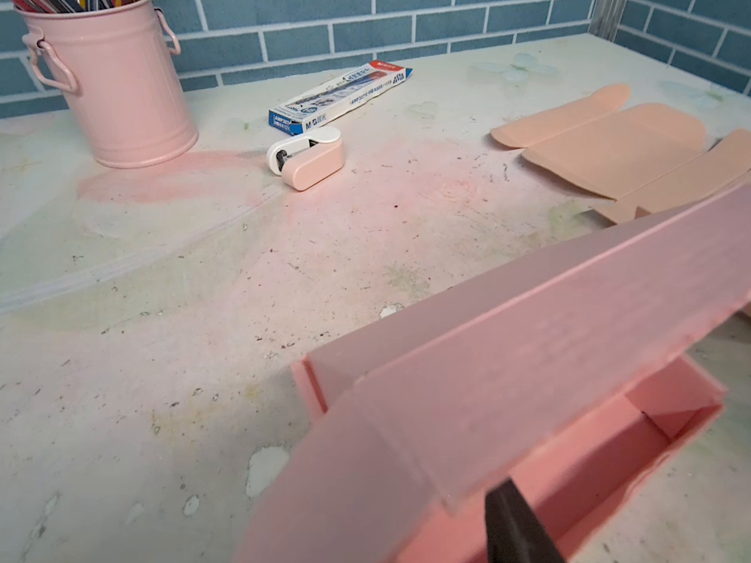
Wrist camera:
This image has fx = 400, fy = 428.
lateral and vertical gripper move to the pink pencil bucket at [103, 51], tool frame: 22.9 cm left; 8.3 cm up
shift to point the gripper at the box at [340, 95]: 6.8 cm left; 3.9 cm up
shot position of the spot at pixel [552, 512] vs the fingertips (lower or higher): lower
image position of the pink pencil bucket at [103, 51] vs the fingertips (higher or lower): higher
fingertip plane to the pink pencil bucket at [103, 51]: 28.4 cm
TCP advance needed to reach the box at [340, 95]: 41.5 cm
